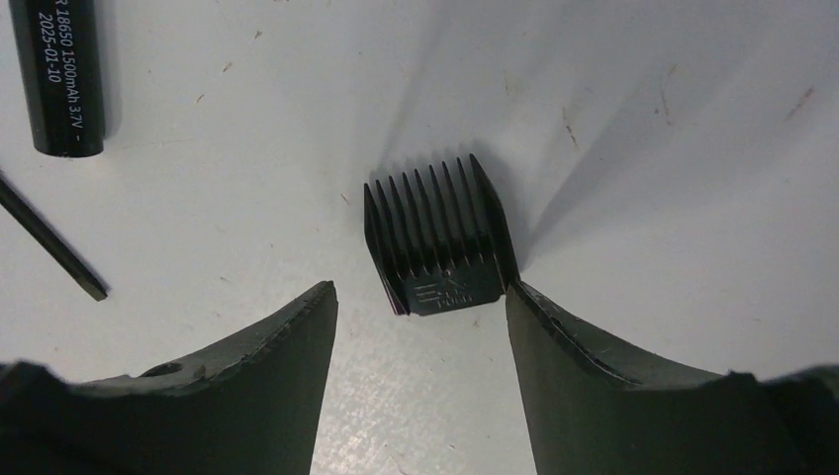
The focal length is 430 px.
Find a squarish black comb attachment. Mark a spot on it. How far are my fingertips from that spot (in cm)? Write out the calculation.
Where the fingertips would meet: at (421, 288), depth ≈ 14.9 cm
Squarish black comb attachment: at (435, 222), depth ≈ 14.7 cm
Ahead = object depth − fingertip depth = 14.7 − 14.9 = -0.2 cm
Right of the fingertips ≈ 0.5 cm
Down from the fingertips ≈ -2.3 cm
Total distance = √(ahead² + right² + down²) = √((-0.2)² + 0.5² + (-2.3)²) = 2.4 cm
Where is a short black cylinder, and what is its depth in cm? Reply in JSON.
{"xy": [53, 22], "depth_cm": 12.1}
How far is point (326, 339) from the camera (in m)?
0.131
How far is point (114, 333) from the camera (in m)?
0.193
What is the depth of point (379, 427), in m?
0.205
